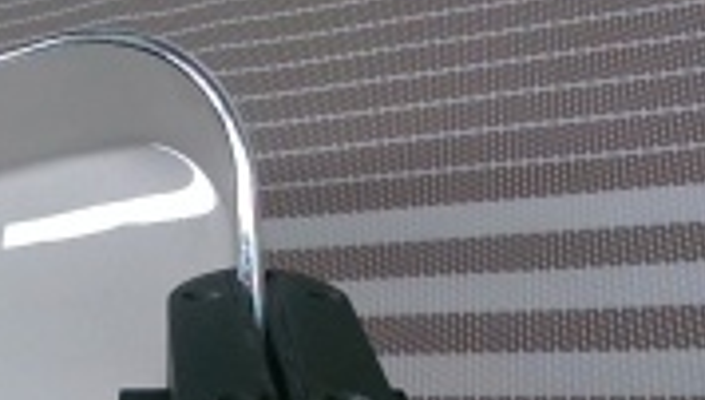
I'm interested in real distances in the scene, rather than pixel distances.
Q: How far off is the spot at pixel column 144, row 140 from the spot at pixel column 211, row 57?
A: 146 mm.
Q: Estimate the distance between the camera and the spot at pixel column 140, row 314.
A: 146 mm.
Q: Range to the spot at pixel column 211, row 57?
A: 302 mm.
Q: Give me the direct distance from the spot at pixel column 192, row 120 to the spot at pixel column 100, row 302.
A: 36 mm.
